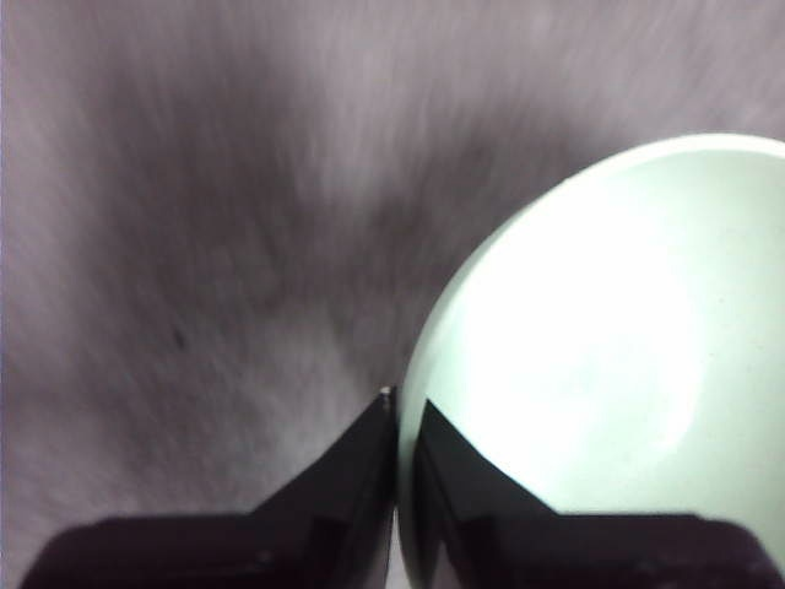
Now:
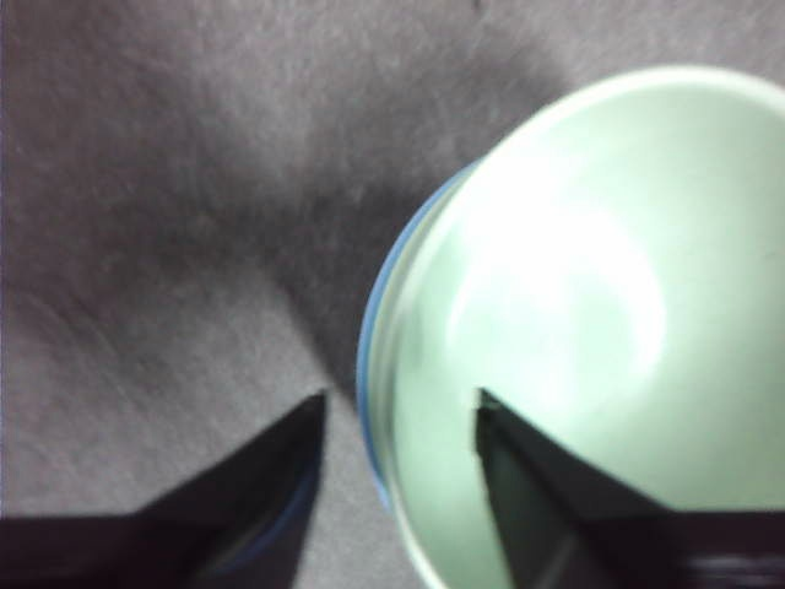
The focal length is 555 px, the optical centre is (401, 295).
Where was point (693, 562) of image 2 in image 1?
on the gripper
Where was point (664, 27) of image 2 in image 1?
out of view
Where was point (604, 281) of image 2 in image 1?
out of view
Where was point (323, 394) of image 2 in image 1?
on the gripper
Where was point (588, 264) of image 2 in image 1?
out of view
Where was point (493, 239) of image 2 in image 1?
out of view
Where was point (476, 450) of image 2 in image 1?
on the gripper
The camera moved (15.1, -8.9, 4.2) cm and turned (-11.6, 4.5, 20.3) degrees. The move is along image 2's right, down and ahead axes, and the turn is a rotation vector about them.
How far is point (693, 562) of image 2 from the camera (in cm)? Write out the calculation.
Match in image 1: it moves with the camera, so can't triangulate
Depth ≈ 5.2 cm
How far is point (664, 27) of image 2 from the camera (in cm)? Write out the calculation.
Match in image 1: out of view, so can't triangulate
Depth ≈ 24.0 cm
